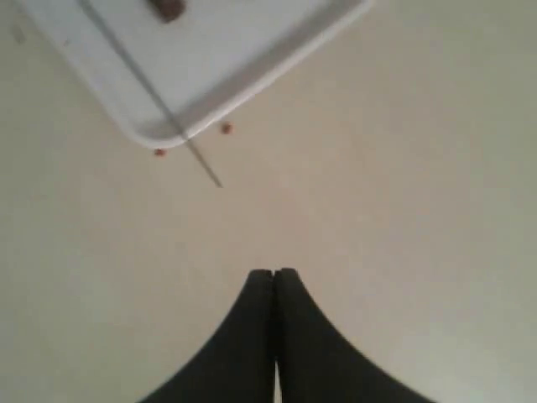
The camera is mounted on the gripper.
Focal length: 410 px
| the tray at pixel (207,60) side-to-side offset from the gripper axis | 41 millimeters left |
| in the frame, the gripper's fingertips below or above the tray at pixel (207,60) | Below |
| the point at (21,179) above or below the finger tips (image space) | Above |
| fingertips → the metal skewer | 214 millimeters |
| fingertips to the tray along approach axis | 207 millimeters |
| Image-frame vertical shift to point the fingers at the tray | Up |
